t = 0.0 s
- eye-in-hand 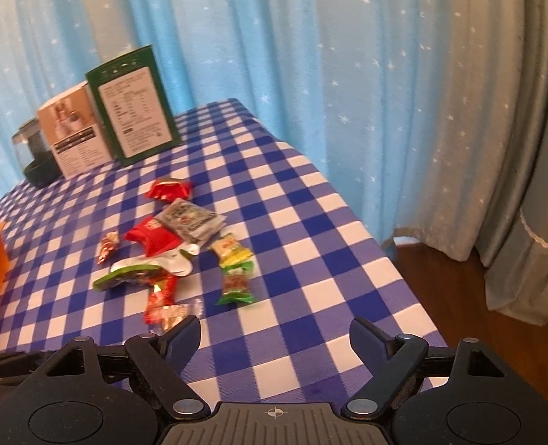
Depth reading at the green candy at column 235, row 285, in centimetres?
24.6 cm.

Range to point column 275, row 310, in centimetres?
The camera is 23.4 cm from point column 275, row 310.

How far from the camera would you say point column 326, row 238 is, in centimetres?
Point column 326, row 238 sits about 28.8 cm away.

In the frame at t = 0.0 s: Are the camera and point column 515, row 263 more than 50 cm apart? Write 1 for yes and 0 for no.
1

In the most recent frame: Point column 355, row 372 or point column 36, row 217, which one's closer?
Point column 355, row 372 sits closer.

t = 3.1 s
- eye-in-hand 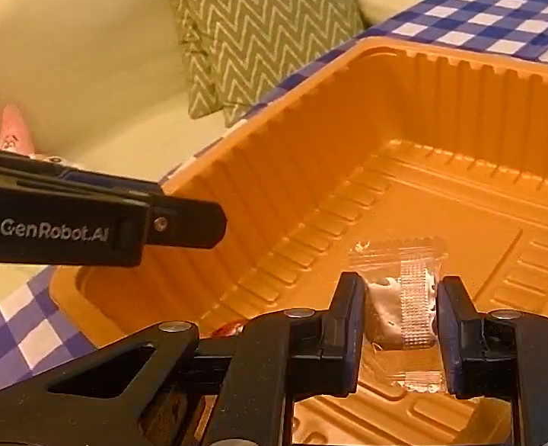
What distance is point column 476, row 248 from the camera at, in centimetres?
Around 29.5 cm.

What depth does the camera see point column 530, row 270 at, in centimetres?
Somewhere near 27.1 cm.

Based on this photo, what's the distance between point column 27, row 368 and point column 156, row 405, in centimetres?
approx 29.1 cm

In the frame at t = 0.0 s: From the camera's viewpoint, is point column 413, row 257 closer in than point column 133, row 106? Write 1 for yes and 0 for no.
0

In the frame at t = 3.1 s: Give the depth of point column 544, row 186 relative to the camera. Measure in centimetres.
31.4 cm or so.

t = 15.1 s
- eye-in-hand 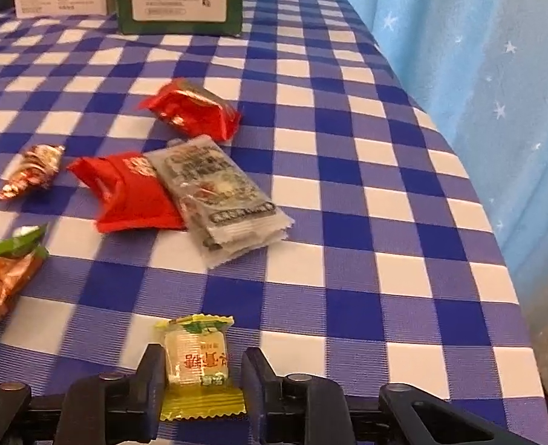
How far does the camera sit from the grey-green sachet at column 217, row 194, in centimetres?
Around 22.3 cm.

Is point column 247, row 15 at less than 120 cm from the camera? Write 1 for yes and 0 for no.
1

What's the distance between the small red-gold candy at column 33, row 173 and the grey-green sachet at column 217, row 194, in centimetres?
Roughly 10.9 cm in a straight line.

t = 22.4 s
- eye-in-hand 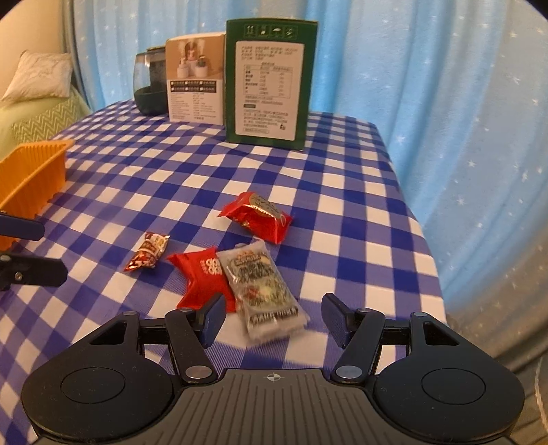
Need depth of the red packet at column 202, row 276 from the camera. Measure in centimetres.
Close to 18.7 cm.

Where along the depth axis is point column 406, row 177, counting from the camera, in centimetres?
I'd say 64.4 cm.

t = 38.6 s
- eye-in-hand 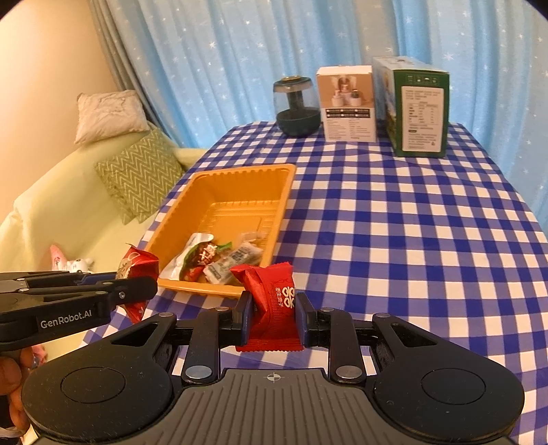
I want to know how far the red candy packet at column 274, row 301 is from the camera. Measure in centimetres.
Roughly 13.6 cm.

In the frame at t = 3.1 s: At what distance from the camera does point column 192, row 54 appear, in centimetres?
Depth: 125.4 cm.

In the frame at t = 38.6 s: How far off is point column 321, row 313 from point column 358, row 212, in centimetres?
Straight line: 35.6 cm.

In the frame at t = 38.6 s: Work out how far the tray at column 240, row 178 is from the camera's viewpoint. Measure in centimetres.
It's roughly 48.6 cm from the lens.

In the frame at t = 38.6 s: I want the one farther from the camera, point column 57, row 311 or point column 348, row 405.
Point column 57, row 311 is more distant.

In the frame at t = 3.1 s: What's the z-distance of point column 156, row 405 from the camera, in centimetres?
The camera is 7.6 cm from point column 156, row 405.

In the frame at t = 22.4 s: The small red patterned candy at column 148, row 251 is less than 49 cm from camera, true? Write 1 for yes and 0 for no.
1

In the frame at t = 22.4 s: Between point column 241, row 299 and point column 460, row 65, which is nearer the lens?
Going with point column 241, row 299.

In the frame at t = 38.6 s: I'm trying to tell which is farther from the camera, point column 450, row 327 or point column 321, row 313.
It's point column 450, row 327.

